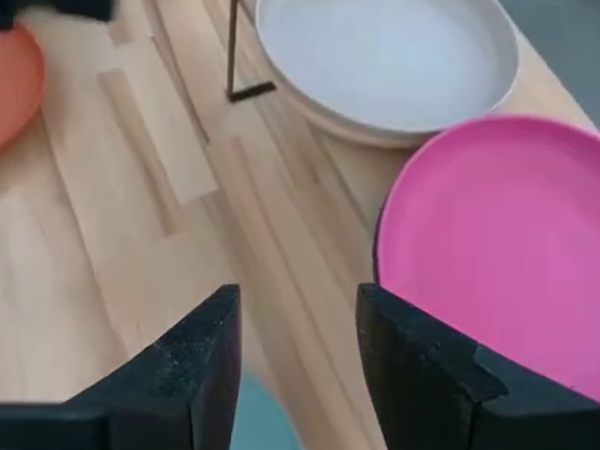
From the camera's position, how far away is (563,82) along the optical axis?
1779 millimetres

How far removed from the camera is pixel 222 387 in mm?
80

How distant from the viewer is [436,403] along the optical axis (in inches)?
2.86

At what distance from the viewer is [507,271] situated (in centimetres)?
30.8

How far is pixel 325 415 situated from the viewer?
1.335 feet

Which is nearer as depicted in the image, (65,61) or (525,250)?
(525,250)

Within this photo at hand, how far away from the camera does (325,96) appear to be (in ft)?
1.152

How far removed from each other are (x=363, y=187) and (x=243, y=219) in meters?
0.170

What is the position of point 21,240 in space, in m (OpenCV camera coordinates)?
(-0.254, 0.014, 0.417)

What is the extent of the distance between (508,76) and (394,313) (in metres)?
0.319

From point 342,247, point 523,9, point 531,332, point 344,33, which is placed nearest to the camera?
point 531,332

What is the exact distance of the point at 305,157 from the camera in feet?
1.642

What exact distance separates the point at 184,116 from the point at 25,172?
0.166 m

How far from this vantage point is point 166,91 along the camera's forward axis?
0.504 metres

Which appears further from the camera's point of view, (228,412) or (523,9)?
(523,9)

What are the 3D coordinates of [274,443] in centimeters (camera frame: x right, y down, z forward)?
(-2.1, 17.6, 38.7)

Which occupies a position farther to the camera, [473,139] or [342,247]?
[342,247]

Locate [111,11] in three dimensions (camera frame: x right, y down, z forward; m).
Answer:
(-0.089, -0.101, 0.217)

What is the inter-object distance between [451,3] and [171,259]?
1.069 ft

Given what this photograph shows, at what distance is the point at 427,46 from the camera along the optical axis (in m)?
0.387

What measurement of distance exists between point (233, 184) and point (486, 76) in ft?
0.792

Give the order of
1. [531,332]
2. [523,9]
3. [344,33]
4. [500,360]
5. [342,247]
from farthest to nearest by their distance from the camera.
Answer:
[523,9]
[342,247]
[344,33]
[531,332]
[500,360]

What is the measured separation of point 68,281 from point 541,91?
16.60 inches
